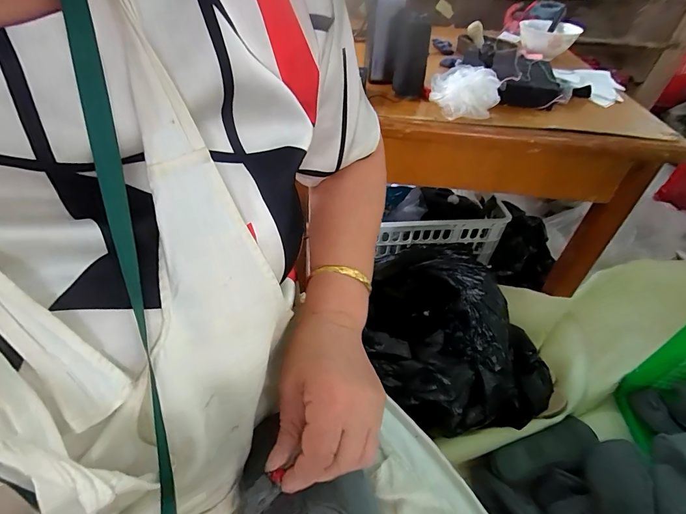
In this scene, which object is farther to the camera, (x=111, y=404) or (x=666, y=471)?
(x=666, y=471)

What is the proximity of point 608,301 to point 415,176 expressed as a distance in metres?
0.77

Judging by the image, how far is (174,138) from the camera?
0.16m

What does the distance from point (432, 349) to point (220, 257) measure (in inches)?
25.51

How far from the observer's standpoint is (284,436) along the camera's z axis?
272mm

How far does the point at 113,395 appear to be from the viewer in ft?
0.60

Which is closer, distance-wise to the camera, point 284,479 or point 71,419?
point 71,419

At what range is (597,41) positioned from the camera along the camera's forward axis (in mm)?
1083

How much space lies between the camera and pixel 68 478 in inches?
5.86

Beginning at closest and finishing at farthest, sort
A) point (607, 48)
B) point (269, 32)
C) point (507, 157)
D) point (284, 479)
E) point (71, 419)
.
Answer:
point (71, 419)
point (269, 32)
point (284, 479)
point (507, 157)
point (607, 48)

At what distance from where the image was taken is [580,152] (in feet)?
1.81

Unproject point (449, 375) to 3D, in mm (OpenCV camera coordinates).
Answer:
(161, 180, 559)

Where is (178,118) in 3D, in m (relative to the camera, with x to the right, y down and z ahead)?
(-0.071, -0.060, 0.159)

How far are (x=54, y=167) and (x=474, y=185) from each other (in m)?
0.56

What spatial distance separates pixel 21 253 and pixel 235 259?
89 millimetres

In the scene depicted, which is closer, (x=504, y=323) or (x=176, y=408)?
(x=176, y=408)

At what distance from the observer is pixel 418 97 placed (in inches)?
23.23

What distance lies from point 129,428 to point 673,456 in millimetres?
857

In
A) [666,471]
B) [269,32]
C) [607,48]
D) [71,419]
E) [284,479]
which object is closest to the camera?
[71,419]

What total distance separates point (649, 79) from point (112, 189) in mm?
1460

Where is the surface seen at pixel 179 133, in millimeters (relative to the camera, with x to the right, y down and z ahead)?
(-72, -54, 162)

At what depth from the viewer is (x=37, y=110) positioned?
129 millimetres

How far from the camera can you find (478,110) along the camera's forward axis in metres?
0.53
